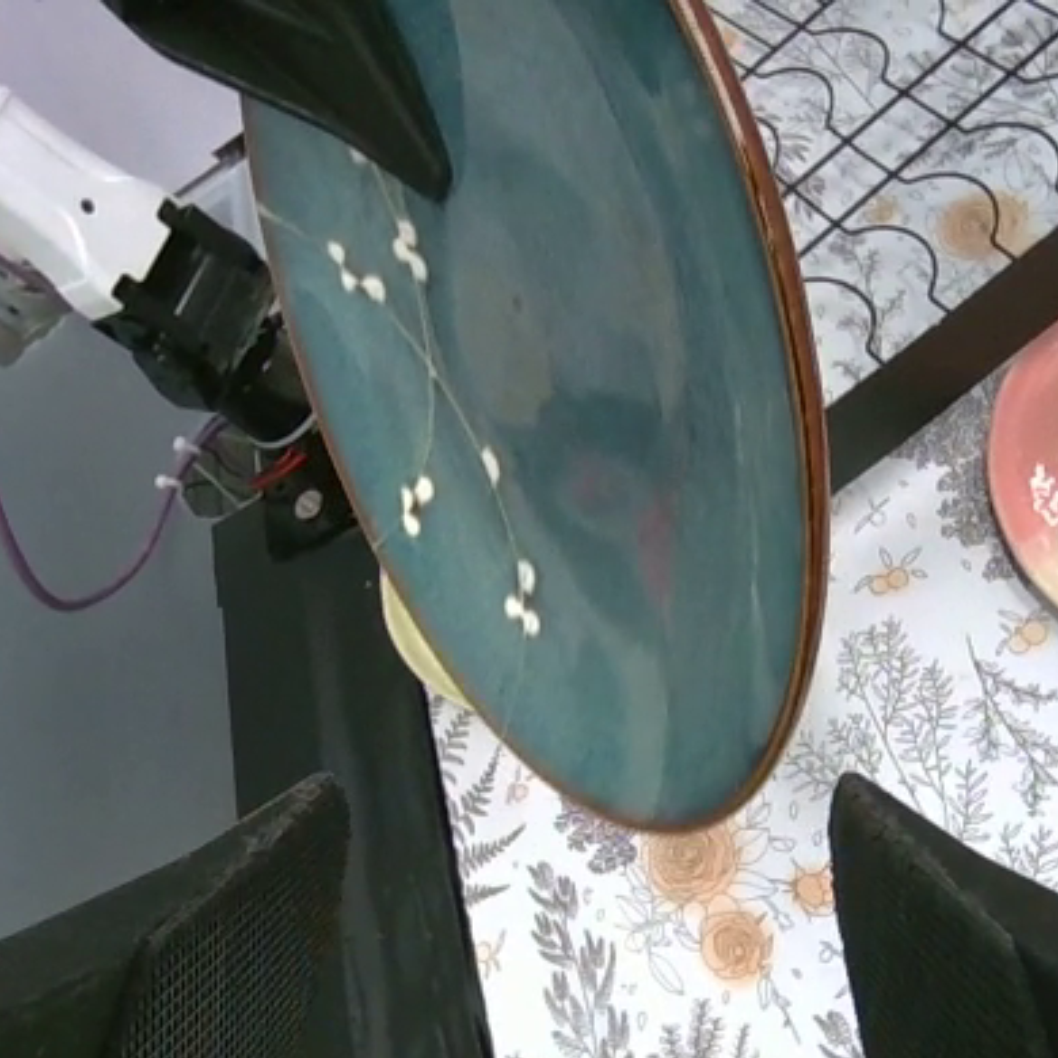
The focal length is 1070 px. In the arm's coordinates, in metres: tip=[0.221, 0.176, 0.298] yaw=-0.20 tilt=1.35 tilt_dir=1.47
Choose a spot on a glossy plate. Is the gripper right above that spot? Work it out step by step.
Glossy plate: pixel (573, 421)
Spot straight below the gripper: (920, 1033)
Offset right in the picture ≈ -0.017 m
Offset up in the picture ≈ 0.094 m
Picture right, in the arm's axes = (cos(yaw), sin(yaw)) = (cos(-0.20), sin(-0.20)) = (0.980, -0.199)
Picture up, in the arm's axes = (-sin(yaw), cos(yaw)) = (0.199, 0.980)
Move = offset right × picture right + offset up × picture up = -0.017 × (0.980, -0.199) + 0.094 × (0.199, 0.980) = (0.002, 0.096) m
New position = tip + move = (0.221, 0.176) + (0.002, 0.096) = (0.223, 0.272) m
Distance to move = √(0.002² + 0.096²) = 0.096 m
Lined up (within 0.02 m)? 0.096 ≥ 0.02, so no
